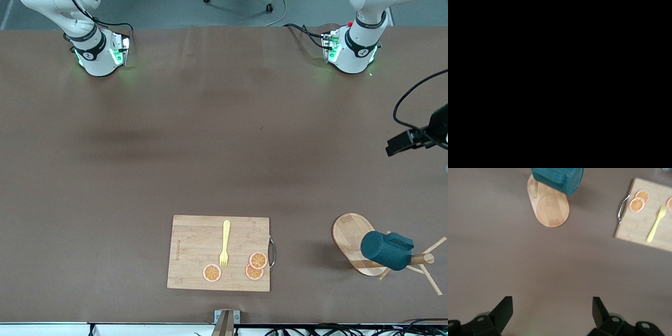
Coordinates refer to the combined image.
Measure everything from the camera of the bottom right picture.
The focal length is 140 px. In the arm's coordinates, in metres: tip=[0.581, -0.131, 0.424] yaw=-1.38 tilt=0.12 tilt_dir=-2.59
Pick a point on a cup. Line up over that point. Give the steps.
Cup: pixel (558, 178)
Where the gripper would land: (554, 248)
Gap right in the picture ≈ 0.015 m
Gap up in the picture ≈ 0.201 m
Picture right, in the arm's axes = (cos(yaw), sin(yaw)) = (cos(-1.38), sin(-1.38)) = (0.190, -0.982)
Picture up, in the arm's axes = (-sin(yaw), cos(yaw)) = (0.982, 0.190)
Move = gap right * picture right + gap up * picture up = 0.015 * (0.190, -0.982) + 0.201 * (0.982, 0.190) = (0.200, 0.023) m
New position = tip + move = (0.581, -0.131) + (0.200, 0.023) = (0.781, -0.108) m
Distance to move = sqrt(0.200^2 + 0.023^2) = 0.201 m
Lined up before the move (within 0.02 m)? 0.201 >= 0.02, so no
